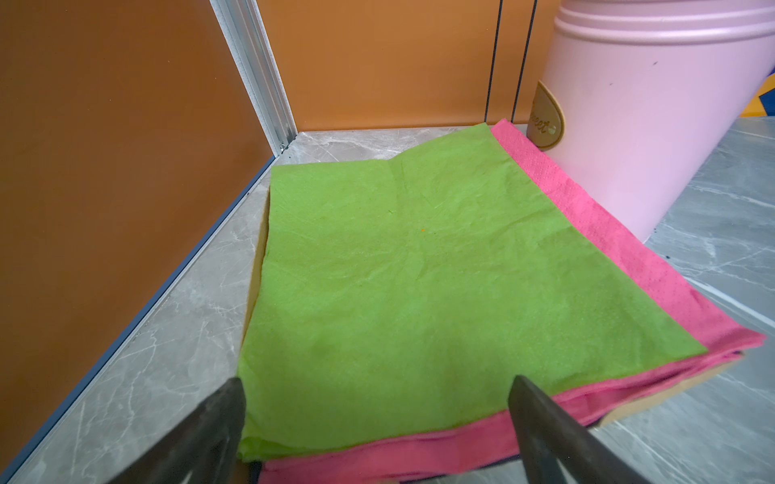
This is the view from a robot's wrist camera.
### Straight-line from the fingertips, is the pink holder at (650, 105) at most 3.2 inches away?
no

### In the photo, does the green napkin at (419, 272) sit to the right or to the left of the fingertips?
right

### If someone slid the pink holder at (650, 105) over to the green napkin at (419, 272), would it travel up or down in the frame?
down

